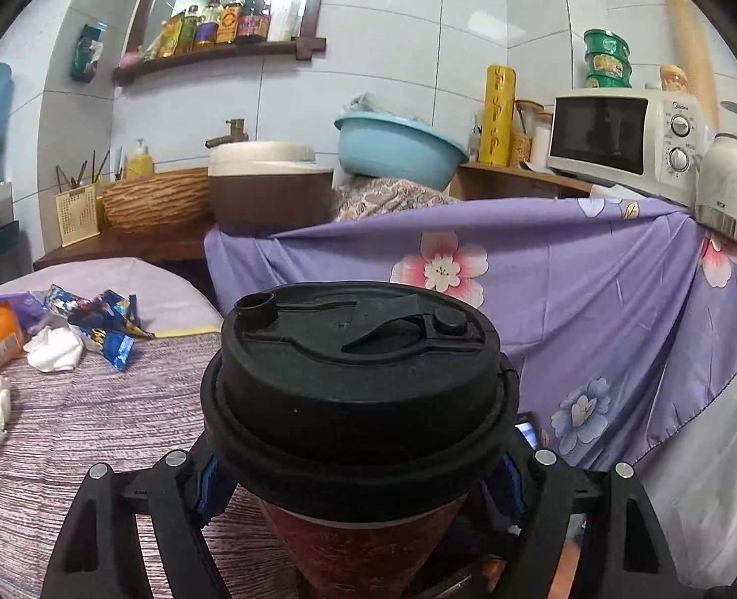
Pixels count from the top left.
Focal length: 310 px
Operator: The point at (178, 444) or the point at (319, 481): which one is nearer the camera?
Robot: the point at (319, 481)
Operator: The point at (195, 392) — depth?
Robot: about 19.1 cm
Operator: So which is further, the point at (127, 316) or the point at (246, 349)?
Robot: the point at (127, 316)
